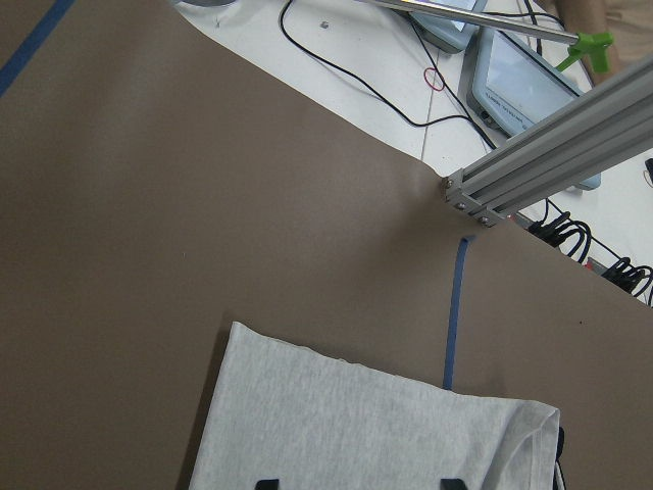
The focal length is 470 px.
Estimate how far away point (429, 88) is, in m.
0.720
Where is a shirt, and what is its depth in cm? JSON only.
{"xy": [357, 429], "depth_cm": 35.4}
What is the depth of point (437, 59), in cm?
75.4
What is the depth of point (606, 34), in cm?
85.0
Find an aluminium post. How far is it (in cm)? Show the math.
Position in the image: (551, 153)
Endpoints: (544, 118), (581, 180)
Size in the image = √((581 - 544)² + (180 - 118)²) = 72 px
Physical size ≈ 6.4 cm
Distance from the camera = focal length · physical size / size in the image = 470 · 6.4 / 72 = 41.8 cm
